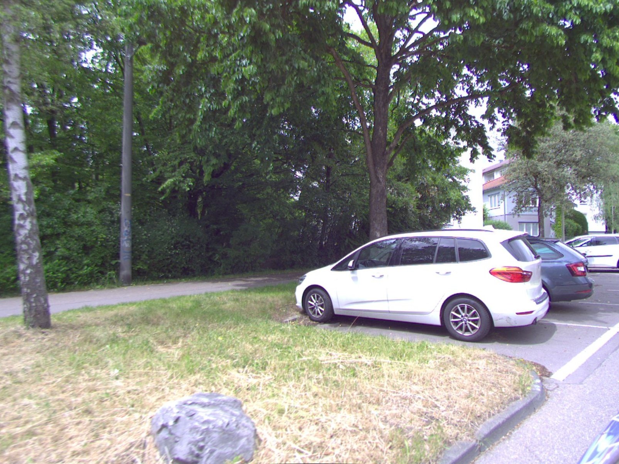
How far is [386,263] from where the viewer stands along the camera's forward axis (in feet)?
21.0

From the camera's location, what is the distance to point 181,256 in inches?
534

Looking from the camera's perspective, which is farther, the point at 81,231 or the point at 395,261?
the point at 81,231

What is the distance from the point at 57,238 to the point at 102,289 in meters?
1.96

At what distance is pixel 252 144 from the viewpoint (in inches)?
489

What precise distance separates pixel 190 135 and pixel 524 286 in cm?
699

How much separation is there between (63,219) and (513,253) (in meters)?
11.8

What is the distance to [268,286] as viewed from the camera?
9.96 metres

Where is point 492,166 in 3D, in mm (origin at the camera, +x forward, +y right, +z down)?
(67020, 32308, -11077)

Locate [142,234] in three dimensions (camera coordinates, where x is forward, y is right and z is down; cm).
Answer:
(1253, -539, 7)

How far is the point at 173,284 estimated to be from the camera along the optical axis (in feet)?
37.8

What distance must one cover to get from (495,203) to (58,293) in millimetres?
45861

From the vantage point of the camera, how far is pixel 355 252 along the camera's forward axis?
6.85m

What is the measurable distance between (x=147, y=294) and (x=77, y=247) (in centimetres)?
334

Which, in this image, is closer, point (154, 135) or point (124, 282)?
point (124, 282)

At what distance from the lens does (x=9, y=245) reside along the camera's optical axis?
423 inches

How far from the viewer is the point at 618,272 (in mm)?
13717

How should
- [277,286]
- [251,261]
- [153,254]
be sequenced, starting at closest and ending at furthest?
1. [277,286]
2. [153,254]
3. [251,261]

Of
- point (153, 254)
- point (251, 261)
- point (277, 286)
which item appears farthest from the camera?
point (251, 261)

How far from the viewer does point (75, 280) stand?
11.0 metres

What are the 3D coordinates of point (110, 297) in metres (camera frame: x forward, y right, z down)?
(9.21, -4.71, 1.49)

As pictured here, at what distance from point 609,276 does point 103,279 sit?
52.8ft

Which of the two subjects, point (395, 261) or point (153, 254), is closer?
point (395, 261)
